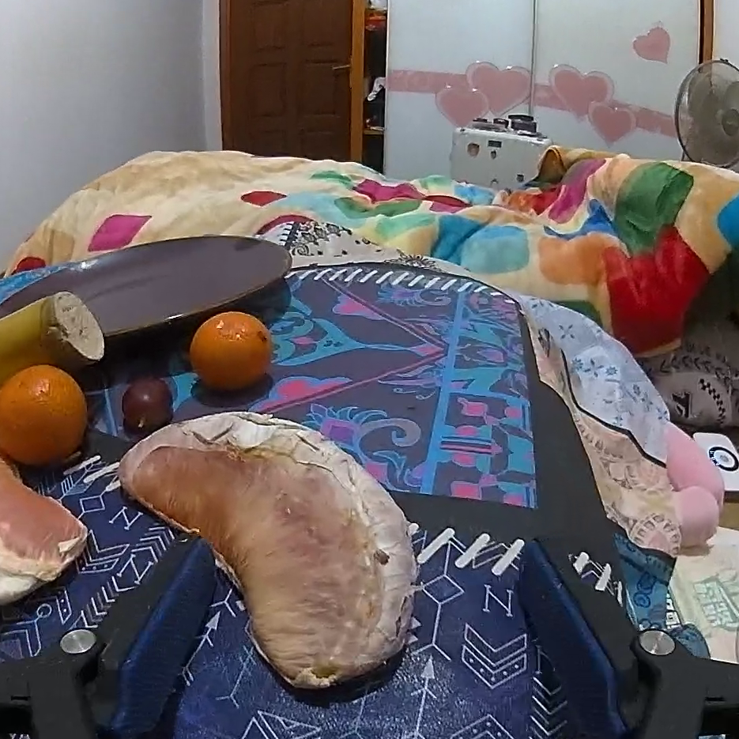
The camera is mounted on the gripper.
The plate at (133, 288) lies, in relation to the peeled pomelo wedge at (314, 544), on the left side of it in the image.
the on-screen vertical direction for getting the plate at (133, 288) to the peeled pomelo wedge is down
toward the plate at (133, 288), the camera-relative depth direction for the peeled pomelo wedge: farther
